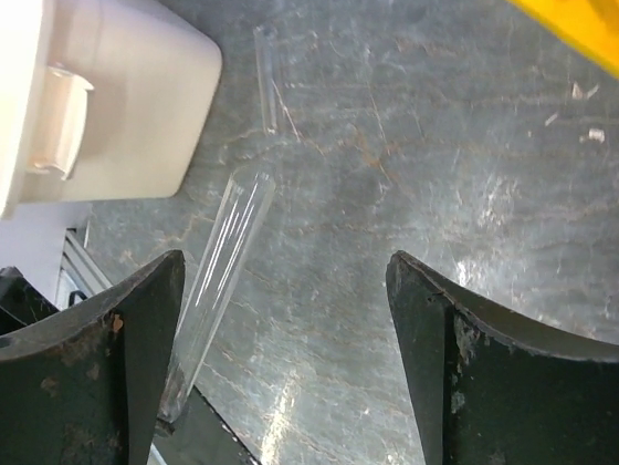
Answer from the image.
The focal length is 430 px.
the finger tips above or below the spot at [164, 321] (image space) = above
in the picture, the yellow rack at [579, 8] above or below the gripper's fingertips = above
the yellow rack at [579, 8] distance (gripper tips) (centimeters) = 20.1
